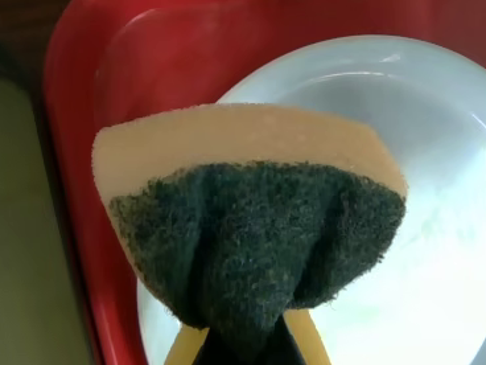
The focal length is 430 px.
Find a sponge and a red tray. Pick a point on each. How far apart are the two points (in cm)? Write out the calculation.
Sponge: at (254, 191), depth: about 6.9 cm
Red tray: at (189, 15), depth: about 17.0 cm
Difference across the image: about 7.2 cm
Depth difference = 17.0 - 6.9 = 10.1 cm
Total distance = sqrt(difference across the image^2 + depth difference^2) = sqrt(7.2^2 + 10.1^2) = 12.4 cm
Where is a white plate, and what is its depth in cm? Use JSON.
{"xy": [444, 329], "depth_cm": 19.6}
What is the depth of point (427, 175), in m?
0.192
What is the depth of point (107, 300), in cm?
15.3
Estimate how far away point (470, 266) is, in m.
0.197
